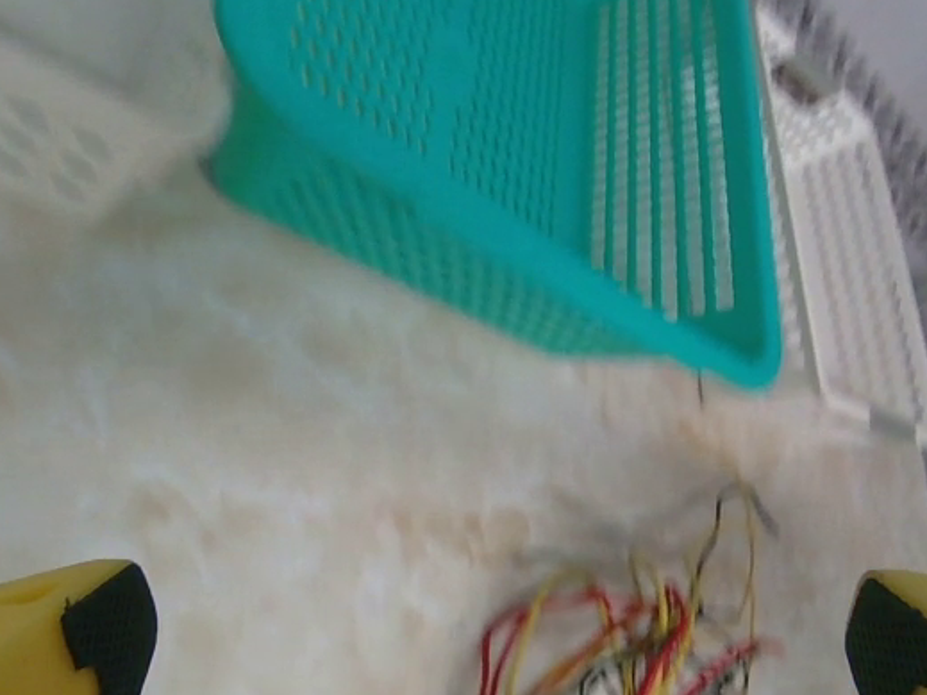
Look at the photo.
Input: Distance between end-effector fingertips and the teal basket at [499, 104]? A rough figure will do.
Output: 34 centimetres
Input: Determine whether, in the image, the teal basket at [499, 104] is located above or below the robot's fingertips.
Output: above
